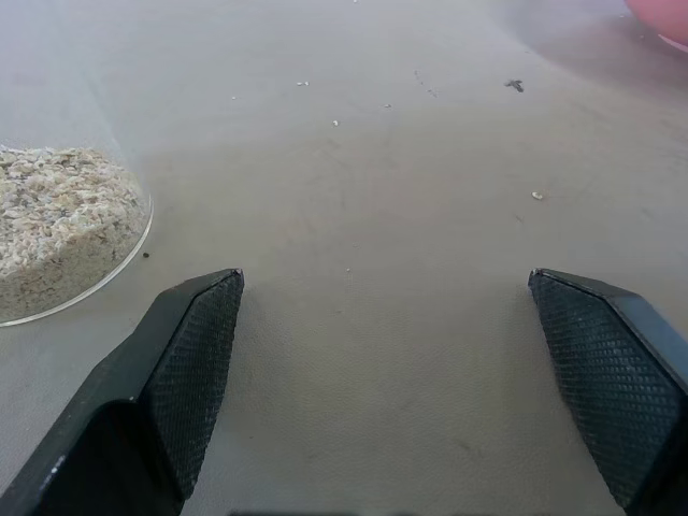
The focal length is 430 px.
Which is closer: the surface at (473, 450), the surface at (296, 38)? surface at (473, 450)
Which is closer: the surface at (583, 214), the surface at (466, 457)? surface at (466, 457)
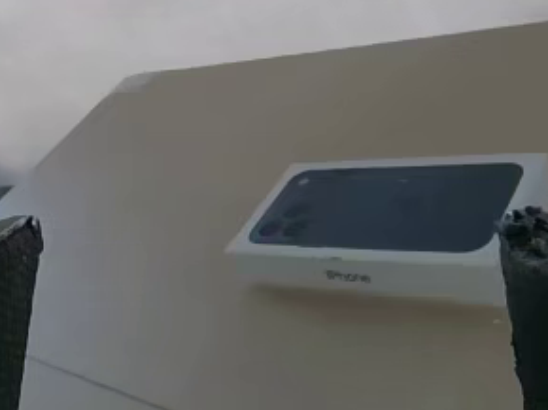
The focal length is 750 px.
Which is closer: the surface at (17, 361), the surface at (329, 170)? surface at (17, 361)
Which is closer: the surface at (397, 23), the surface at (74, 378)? surface at (74, 378)
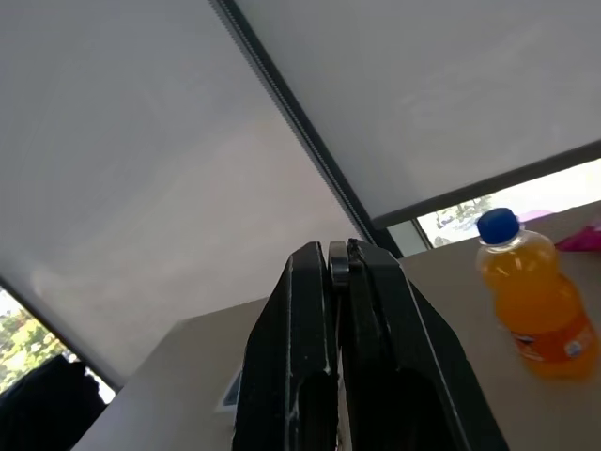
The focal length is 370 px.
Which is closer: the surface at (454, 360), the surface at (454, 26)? surface at (454, 360)
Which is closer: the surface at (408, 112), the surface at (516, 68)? surface at (516, 68)
